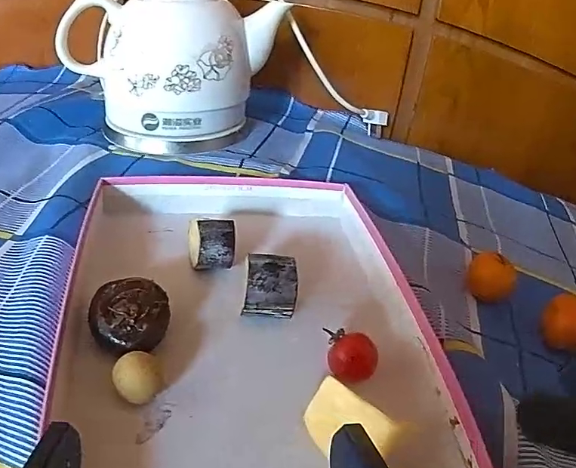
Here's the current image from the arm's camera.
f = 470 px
The distance between the camera and the white kettle seen at (174, 55) comes out to 15 inches.
The distance between the camera and the surface at (340, 40) comes out to 22 inches.
The distance between the camera and the surface at (546, 334) comes out to 12 inches.
